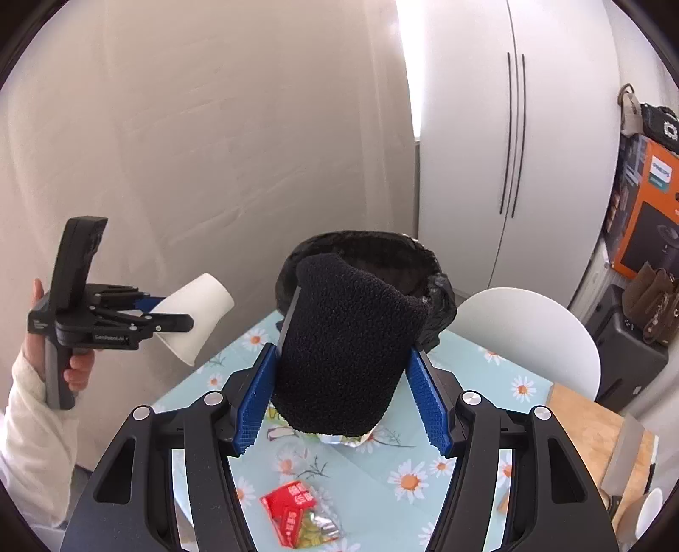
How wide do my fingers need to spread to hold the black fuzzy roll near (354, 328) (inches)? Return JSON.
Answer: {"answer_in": 2.1}
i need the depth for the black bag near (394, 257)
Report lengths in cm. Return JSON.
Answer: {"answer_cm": 46.3}
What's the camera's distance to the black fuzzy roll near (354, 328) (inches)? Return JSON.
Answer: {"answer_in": 4.0}
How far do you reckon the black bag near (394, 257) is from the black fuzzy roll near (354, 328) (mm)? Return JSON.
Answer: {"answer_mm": 378}
